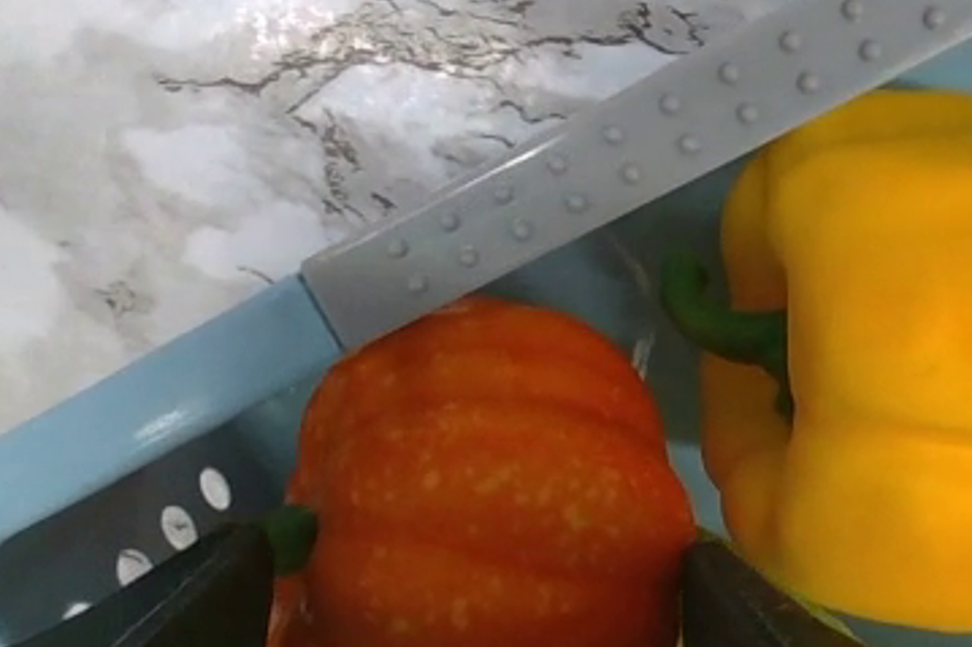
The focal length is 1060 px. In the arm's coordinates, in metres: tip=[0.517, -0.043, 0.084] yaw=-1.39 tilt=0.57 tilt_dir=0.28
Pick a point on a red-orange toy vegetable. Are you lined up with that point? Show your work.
Red-orange toy vegetable: pixel (472, 629)
Spot straight below the gripper: (468, 566)
Gap right in the image ≈ 0.002 m
Gap up in the image ≈ 0.001 m
Image right, in the arm's axes = (cos(yaw), sin(yaw)) = (cos(-1.39), sin(-1.39)) = (0.180, -0.984)
Image up, in the arm's axes = (-sin(yaw), cos(yaw)) = (0.984, 0.180)
Move = gap right × image right + gap up × image up = 0.002 × (0.180, -0.984) + 0.001 × (0.984, 0.180) = (0.001, -0.002) m
Goal = tip + move = (0.517, -0.043) + (0.001, -0.002) = (0.518, -0.045) m
Length of the move = √(0.001² + (-0.002)²) = 0.002 m
Lined up (within 0.02 m)? 0.002 < 0.02, so yes
